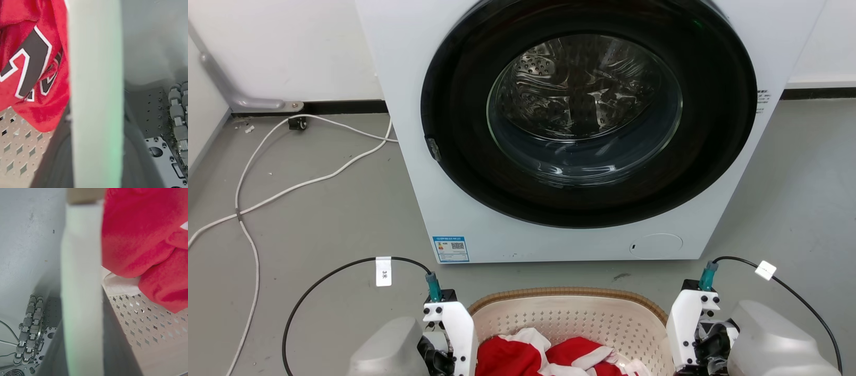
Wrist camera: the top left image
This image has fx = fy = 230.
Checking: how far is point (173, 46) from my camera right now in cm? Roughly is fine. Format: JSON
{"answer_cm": 42}
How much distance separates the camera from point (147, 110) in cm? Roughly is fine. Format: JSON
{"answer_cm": 39}
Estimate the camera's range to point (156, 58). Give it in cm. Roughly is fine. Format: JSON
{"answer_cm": 44}
